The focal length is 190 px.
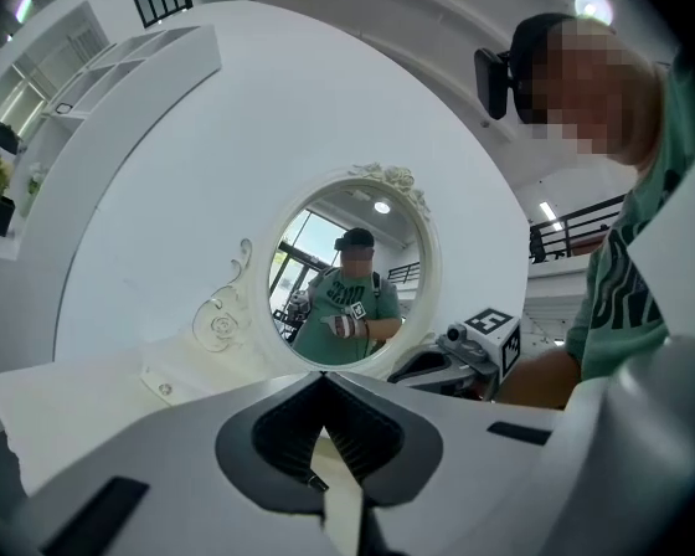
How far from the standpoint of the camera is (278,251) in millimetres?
474

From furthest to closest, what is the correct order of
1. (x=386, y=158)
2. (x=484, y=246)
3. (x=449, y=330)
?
1. (x=484, y=246)
2. (x=386, y=158)
3. (x=449, y=330)

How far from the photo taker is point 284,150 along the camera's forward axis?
19.23 inches

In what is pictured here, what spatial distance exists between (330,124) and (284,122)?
6.22 inches

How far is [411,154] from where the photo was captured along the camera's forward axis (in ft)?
2.056

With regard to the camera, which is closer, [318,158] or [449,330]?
[449,330]

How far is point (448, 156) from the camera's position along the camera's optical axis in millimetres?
705

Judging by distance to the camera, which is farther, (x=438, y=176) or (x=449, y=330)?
(x=438, y=176)

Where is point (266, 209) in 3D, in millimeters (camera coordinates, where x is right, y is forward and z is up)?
(-213, 451, 184)

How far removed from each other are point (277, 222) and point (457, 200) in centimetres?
67.8

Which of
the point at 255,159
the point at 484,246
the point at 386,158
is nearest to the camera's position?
the point at 255,159

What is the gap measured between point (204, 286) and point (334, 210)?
42.2 centimetres

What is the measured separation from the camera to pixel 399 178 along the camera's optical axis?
0.549m

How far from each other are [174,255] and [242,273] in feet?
0.697

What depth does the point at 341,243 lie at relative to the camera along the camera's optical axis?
0.558 meters

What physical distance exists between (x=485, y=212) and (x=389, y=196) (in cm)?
51.0

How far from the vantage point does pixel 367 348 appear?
522mm

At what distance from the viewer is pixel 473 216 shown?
0.693 meters

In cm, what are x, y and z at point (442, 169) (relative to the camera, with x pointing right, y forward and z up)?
(39.5, 67.2, 44.1)

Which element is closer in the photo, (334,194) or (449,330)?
(449,330)

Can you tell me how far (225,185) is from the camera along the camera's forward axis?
1.424ft

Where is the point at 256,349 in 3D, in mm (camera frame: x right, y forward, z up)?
(-224, 415, -179)

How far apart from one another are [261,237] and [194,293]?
228 millimetres
